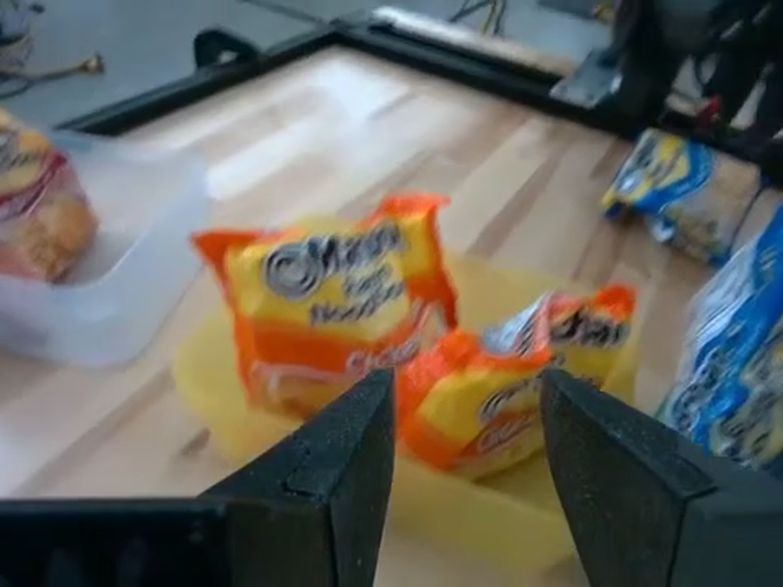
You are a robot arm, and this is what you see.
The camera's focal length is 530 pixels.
**Is a left pan the correct fix for the blue-and-yellow Maruchan packet near (684, 185) being off-centre?**
no

**If this photo were printed and then turned round through a full circle, which side would the blue Maruchan packet near (738, 406) be on, right or left?**
right

**If y counts upward from the bottom of the image, does max(y of the orange packet near (336, 286), y of the blue Maruchan packet near (738, 406)) equal the y of the orange packet near (336, 286)?**
yes

**If every pixel's y is replaced by the image height minus y, which side of the blue-and-yellow Maruchan packet near (684, 185) does the orange packet near (336, 286) land on, right or left?**
left

